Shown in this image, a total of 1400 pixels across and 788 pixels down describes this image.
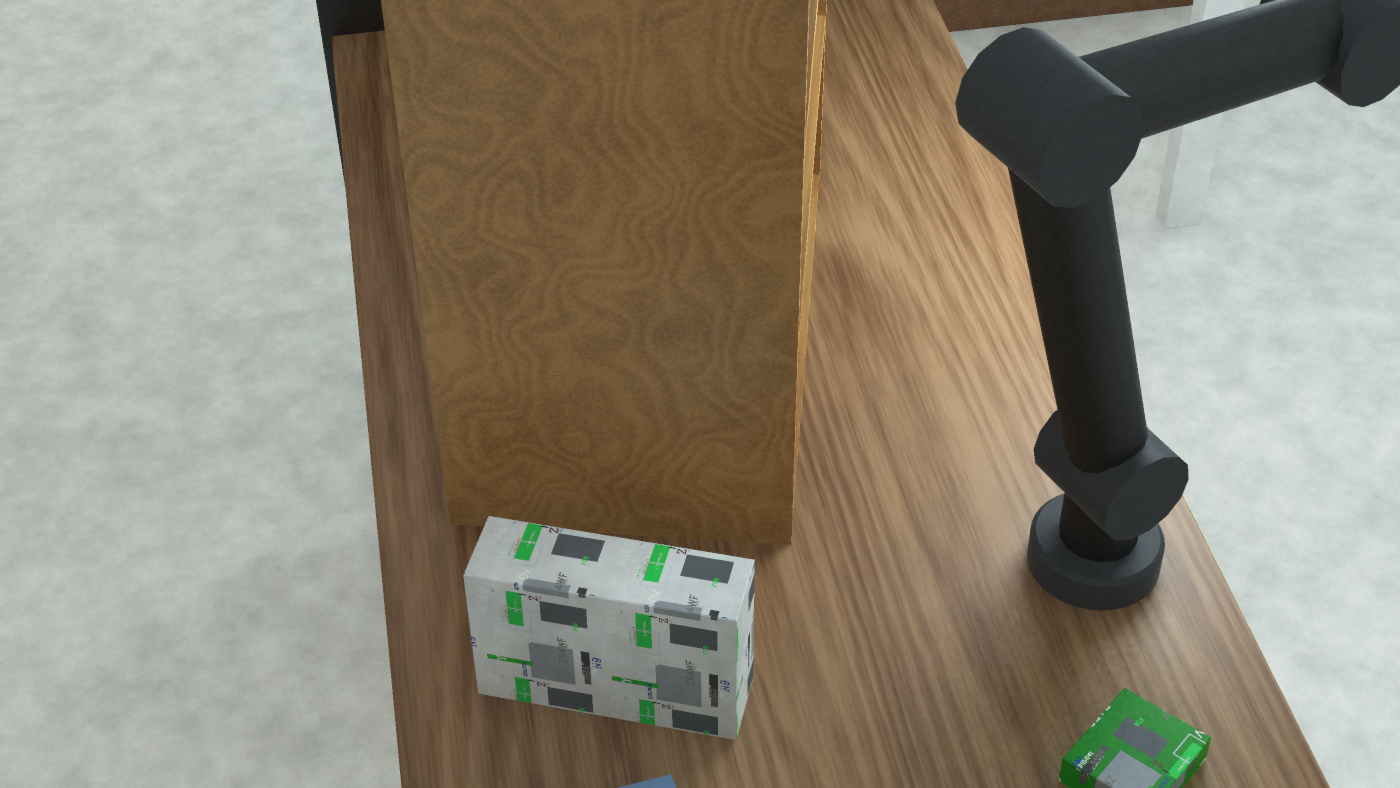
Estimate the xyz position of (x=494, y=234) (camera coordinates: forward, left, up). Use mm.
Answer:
(1435, 145, 112)

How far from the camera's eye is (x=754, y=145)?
4.472ft

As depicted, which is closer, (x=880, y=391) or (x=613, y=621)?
(x=613, y=621)

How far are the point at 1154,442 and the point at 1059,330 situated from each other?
173 millimetres

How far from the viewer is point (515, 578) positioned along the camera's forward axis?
1.421m

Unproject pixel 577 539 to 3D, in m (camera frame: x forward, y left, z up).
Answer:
(1.448, 0.087, -0.103)

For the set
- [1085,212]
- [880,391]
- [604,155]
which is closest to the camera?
[1085,212]

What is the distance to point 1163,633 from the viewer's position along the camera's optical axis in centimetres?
155.1

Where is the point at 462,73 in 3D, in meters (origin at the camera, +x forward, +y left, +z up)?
(1.345, 0.157, 0.211)

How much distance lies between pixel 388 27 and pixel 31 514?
158.3cm

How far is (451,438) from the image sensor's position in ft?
5.169

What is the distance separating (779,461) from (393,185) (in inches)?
23.83

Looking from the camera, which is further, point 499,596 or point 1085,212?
point 499,596

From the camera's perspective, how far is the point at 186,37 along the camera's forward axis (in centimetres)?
354.6

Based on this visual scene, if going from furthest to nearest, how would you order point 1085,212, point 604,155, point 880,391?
1. point 880,391
2. point 604,155
3. point 1085,212

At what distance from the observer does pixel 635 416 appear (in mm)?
1542

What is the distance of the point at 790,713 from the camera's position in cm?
149.7

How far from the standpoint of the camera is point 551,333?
1.493m

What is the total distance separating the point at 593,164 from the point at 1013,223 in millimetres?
653

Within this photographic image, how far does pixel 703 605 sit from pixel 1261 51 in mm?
521

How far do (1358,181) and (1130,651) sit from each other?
189.4cm

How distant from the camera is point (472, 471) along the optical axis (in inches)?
62.92

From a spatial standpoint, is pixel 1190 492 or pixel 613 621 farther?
pixel 1190 492
